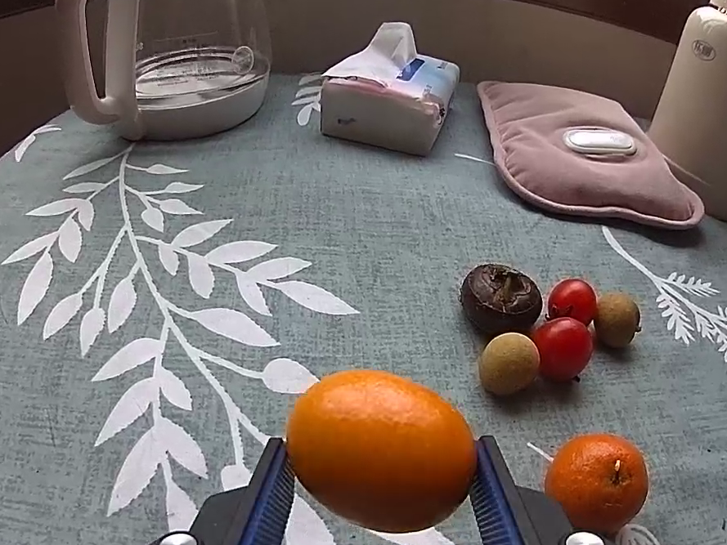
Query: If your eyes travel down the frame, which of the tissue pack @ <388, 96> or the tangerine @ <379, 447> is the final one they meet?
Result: the tangerine
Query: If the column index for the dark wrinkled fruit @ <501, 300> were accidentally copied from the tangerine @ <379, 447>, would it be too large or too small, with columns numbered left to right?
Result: too small
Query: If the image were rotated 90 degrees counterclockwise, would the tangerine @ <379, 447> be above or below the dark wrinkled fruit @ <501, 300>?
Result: below
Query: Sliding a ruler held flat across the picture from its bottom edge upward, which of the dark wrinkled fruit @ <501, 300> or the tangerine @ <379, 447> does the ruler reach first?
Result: the tangerine
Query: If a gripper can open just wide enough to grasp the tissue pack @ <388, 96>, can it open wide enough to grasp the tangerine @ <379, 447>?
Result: yes
